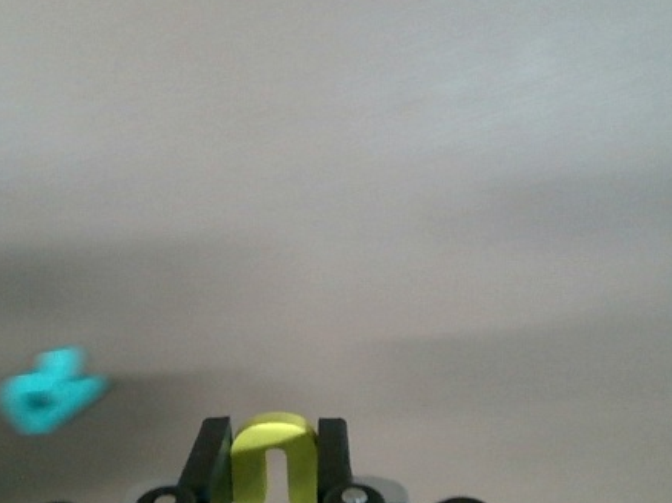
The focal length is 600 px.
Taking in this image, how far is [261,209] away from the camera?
25.1cm

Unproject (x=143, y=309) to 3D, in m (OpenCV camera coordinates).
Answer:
(-0.082, 0.024, 0.251)

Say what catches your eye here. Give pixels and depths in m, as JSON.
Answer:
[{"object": "yellow letter", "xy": [270, 434], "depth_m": 0.150}]

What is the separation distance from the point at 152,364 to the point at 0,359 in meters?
0.064

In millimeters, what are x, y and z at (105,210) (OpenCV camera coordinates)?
(-97, -17, 245)

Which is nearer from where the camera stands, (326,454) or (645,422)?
(326,454)

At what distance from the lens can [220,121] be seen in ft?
0.804

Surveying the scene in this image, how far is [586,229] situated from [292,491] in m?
0.178

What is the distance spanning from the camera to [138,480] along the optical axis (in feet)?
0.851

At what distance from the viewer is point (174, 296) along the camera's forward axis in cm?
25.2

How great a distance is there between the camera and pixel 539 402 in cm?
27.2

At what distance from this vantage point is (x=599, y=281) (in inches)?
10.53

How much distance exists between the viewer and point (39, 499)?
256 millimetres

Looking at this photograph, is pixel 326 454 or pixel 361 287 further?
pixel 361 287

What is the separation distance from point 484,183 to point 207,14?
136mm

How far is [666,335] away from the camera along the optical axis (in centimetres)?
27.3

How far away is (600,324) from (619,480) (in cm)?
7.4

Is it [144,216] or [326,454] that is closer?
[326,454]
